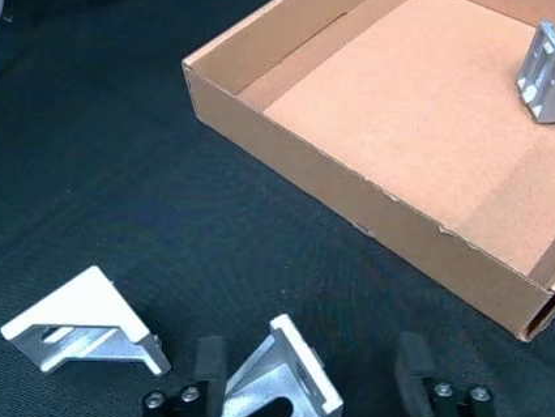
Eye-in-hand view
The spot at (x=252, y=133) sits 0.257 metres from the camera.
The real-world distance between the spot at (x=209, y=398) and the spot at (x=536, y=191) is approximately 0.190 metres.
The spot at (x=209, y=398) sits 0.140 metres from the camera.
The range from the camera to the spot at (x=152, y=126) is 0.289 metres.
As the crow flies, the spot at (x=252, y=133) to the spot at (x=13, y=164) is 0.134 metres.
